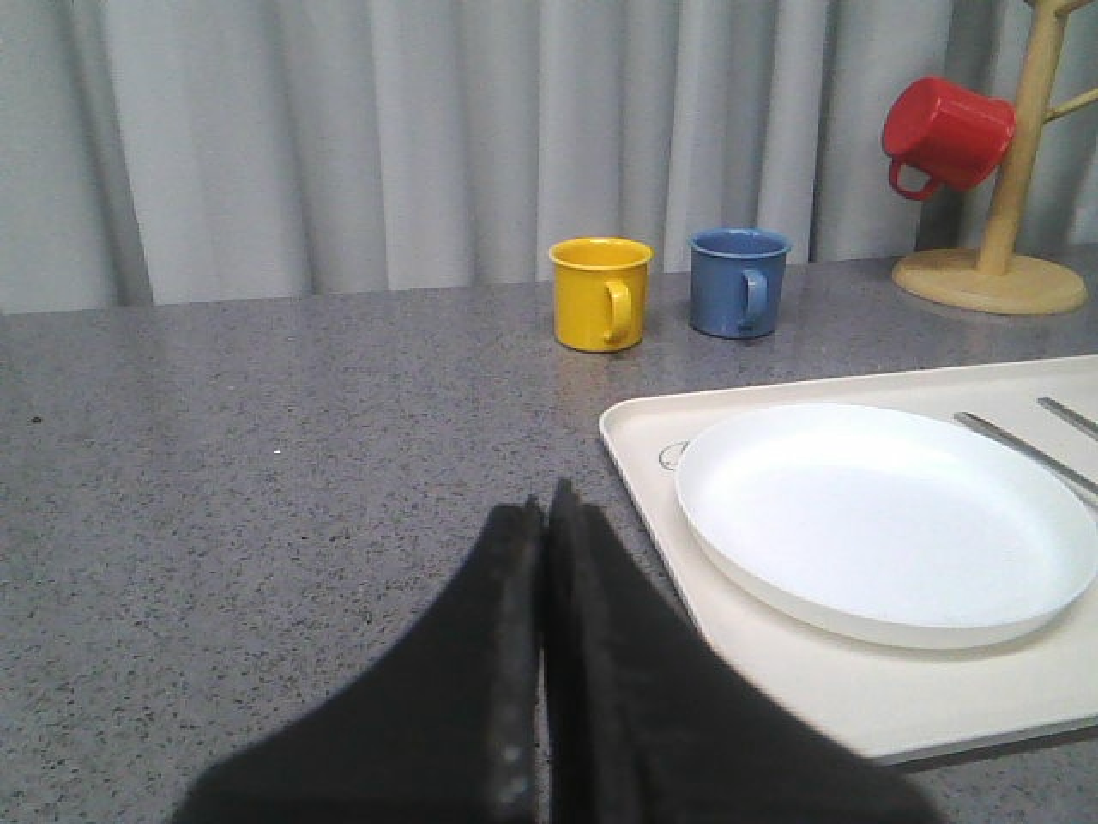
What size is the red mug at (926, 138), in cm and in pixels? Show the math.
Actual size ≈ 9.4 cm
Endpoints: (886, 124), (998, 164)
Size in pixels = sqrt((998 - 886)^2 + (164 - 124)^2) = 119 px
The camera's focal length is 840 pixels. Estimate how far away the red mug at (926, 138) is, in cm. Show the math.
Depth = focal length * actual size / size in pixels = 840 * 9.4 / 119 = 66.4 cm
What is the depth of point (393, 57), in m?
0.692
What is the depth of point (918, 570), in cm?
38.4
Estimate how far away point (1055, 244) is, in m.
0.857
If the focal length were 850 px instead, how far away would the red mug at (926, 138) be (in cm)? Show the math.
Depth = focal length * actual size / size in pixels = 850 * 9.4 / 119 = 67.1 cm
